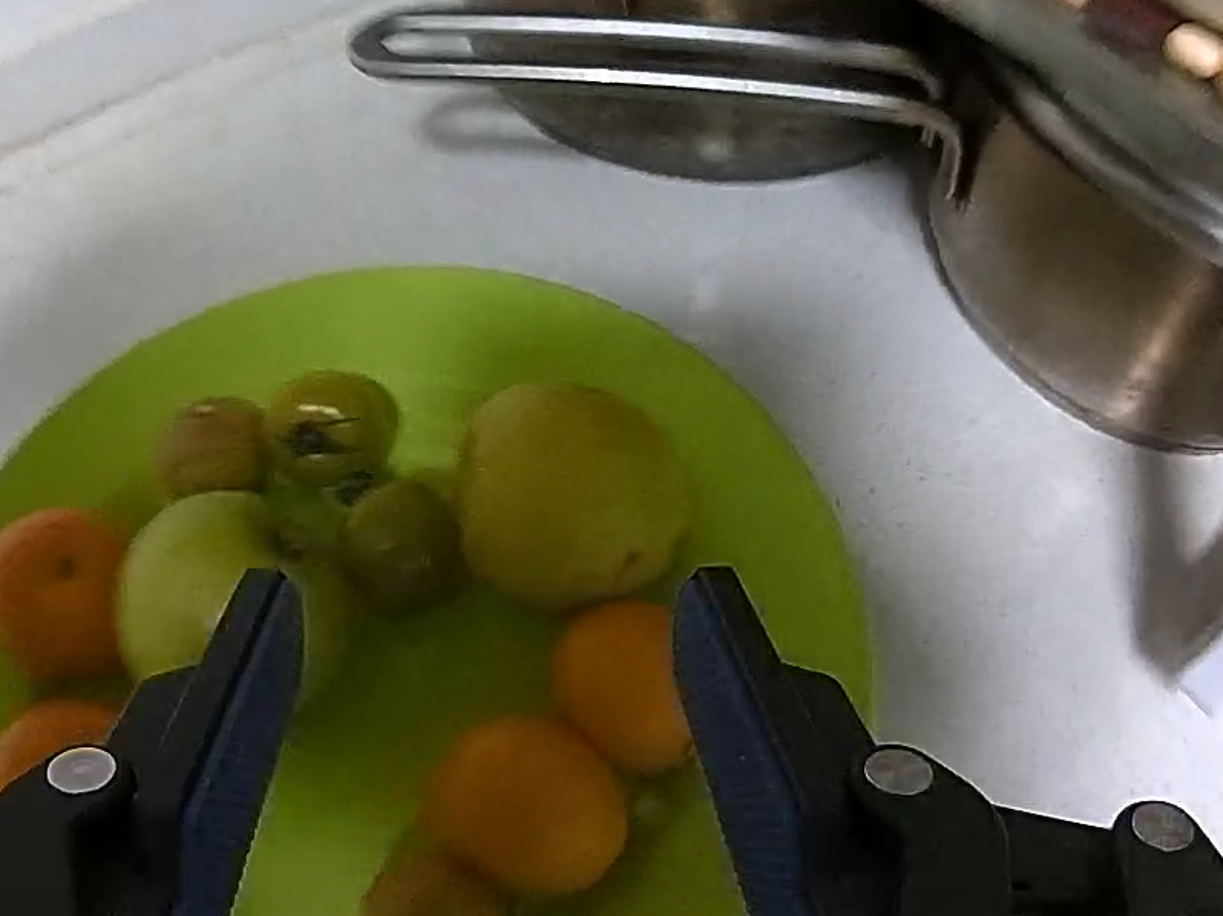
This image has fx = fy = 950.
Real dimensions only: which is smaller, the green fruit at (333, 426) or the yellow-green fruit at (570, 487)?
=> the green fruit
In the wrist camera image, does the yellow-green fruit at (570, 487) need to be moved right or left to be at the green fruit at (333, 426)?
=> left
